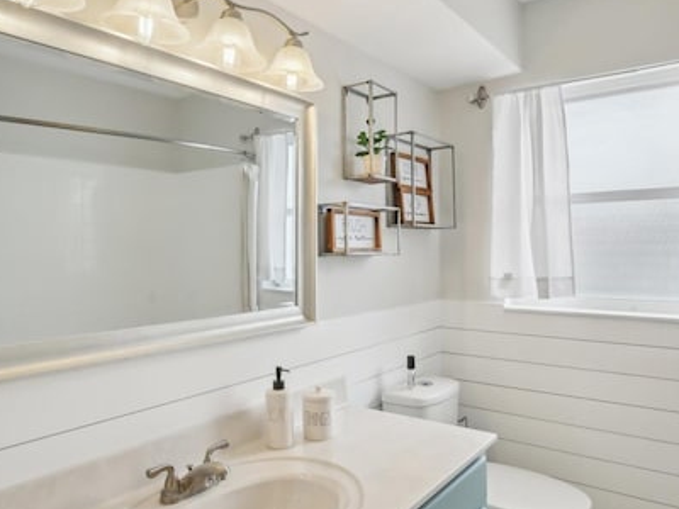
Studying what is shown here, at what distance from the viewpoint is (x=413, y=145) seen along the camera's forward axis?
2172 millimetres

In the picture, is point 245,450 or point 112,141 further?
point 245,450

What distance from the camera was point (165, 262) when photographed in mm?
1248

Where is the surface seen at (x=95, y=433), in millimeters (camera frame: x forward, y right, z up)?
(1101, -520, -383)

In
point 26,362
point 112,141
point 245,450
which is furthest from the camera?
point 245,450

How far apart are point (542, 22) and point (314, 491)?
6.88ft

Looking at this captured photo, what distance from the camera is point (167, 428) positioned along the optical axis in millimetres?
1245

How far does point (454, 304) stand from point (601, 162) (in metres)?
0.89

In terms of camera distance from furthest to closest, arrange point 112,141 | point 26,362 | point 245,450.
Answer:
point 245,450
point 112,141
point 26,362

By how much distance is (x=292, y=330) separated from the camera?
5.27 feet

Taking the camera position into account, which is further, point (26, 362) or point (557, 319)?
point (557, 319)

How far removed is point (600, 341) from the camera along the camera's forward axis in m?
2.10

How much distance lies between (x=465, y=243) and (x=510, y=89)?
72 centimetres

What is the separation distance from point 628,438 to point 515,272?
2.57 ft

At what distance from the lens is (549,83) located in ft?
7.24

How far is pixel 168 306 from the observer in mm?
1256

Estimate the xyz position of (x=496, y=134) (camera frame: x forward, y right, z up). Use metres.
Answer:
(2.33, 0.71, 0.54)

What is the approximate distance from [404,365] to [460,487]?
862 mm

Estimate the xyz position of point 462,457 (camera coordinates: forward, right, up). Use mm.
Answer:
(1348, 323, -533)

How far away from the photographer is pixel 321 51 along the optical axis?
178cm

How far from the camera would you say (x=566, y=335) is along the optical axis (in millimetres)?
2174

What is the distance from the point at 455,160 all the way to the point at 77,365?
193cm

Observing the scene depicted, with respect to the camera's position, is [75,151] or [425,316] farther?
[425,316]
